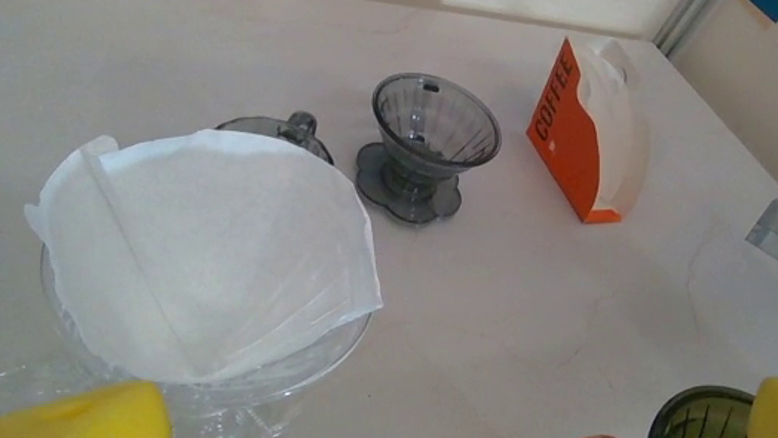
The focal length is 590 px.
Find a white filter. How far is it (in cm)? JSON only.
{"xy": [208, 251], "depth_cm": 22.8}
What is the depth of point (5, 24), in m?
0.464
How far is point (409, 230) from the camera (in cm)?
47.2
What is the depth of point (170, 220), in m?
0.214
